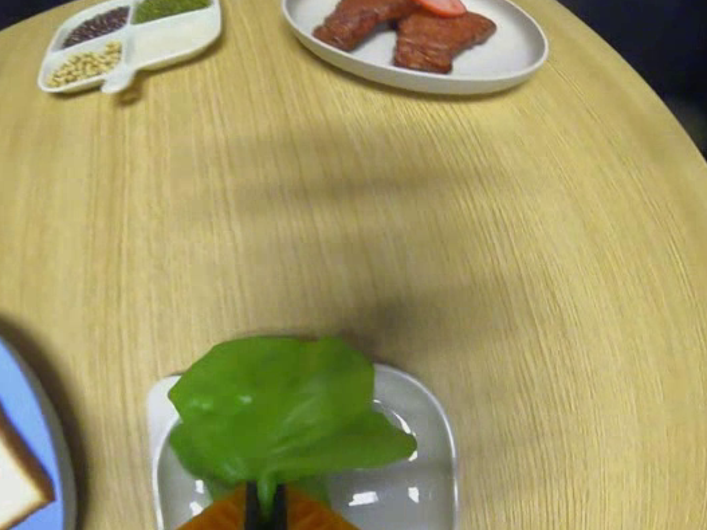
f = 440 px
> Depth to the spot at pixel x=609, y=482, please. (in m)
~0.181m.
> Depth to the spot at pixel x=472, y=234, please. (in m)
~0.236m.
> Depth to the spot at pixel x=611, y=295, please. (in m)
~0.225m.
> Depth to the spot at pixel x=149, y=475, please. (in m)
~0.176m.
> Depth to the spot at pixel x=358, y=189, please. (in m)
~0.246m.
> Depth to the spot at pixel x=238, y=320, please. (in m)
~0.212m.
